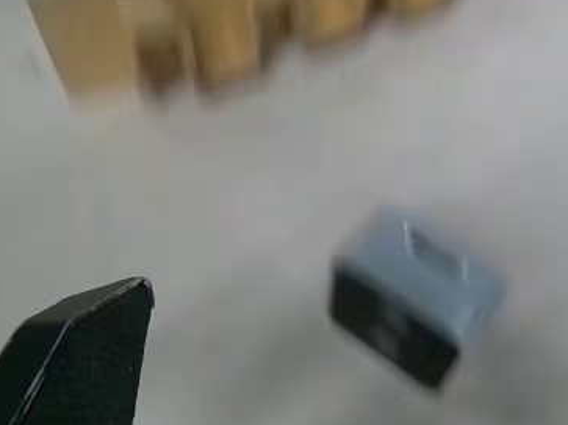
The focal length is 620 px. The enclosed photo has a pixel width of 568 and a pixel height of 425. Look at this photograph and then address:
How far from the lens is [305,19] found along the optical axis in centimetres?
24.4

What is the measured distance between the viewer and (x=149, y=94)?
253 mm

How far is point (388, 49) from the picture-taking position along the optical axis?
0.269 metres

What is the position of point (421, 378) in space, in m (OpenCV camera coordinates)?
(0.040, 0.048, 0.174)

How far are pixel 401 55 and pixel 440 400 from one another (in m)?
0.154

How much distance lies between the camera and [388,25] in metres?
0.278

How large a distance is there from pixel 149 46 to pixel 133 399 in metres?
0.163

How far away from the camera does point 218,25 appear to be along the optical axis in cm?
23.0

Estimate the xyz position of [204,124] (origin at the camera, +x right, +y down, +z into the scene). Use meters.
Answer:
(-0.031, -0.034, 0.245)

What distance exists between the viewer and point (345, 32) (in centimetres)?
25.3

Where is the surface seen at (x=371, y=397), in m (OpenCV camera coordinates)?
(0.025, 0.054, 0.175)

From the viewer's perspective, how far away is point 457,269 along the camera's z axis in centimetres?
16.2

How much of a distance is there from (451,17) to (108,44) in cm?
15.2

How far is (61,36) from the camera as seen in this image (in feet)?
0.692

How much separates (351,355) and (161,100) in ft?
0.433

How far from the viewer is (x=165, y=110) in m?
0.250

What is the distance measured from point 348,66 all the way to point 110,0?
0.097 metres
